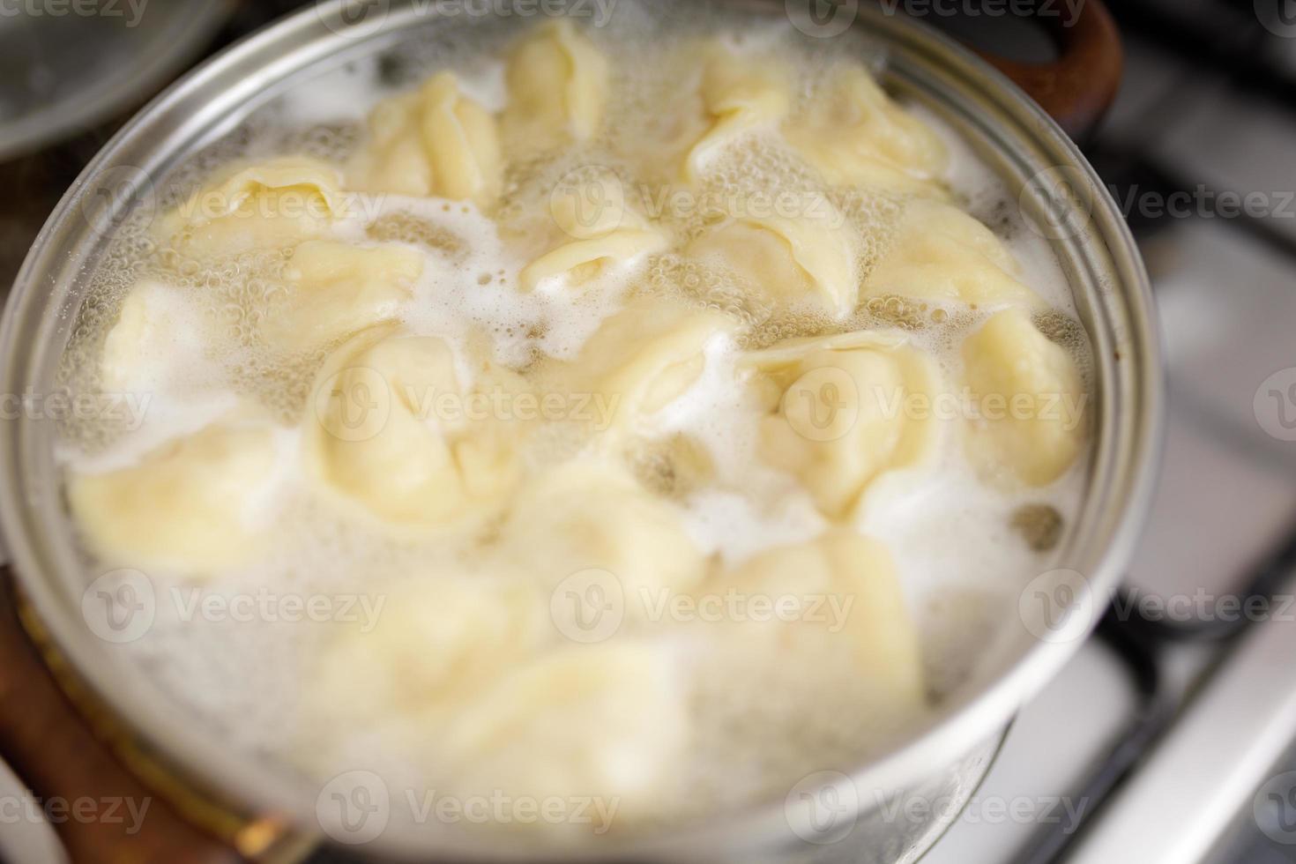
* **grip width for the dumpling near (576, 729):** 0.046 meters.
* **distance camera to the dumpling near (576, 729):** 0.299 meters.
